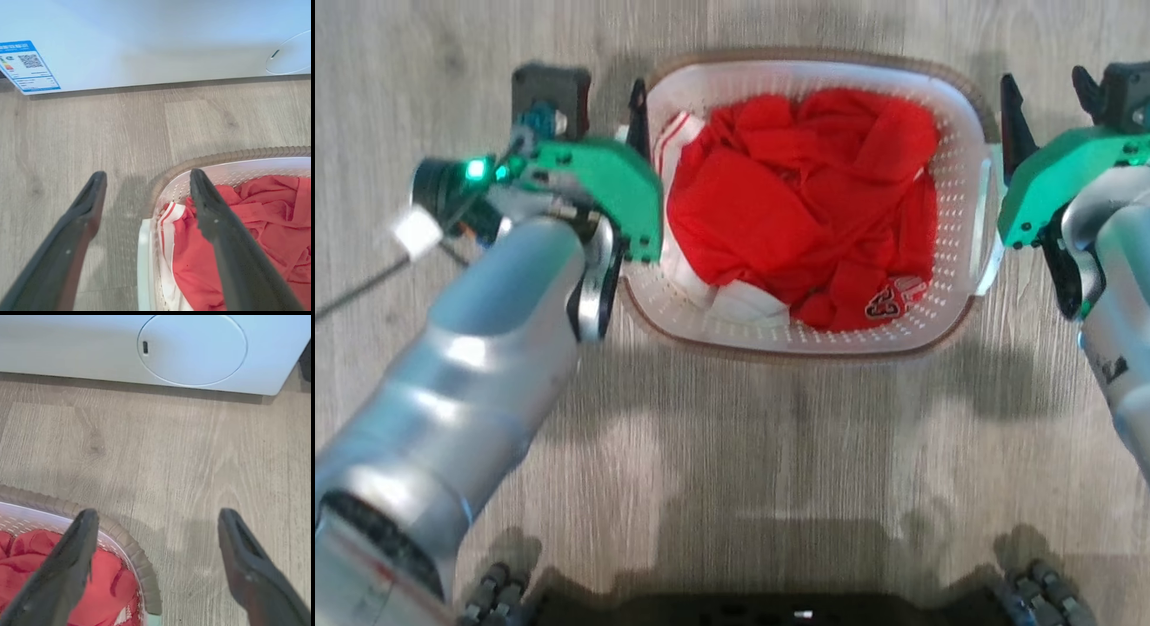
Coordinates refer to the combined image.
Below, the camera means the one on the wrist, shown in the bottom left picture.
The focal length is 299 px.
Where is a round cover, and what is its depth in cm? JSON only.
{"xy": [191, 345], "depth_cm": 29.6}
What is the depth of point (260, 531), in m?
0.341
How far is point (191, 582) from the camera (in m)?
0.325
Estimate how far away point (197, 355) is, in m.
0.309
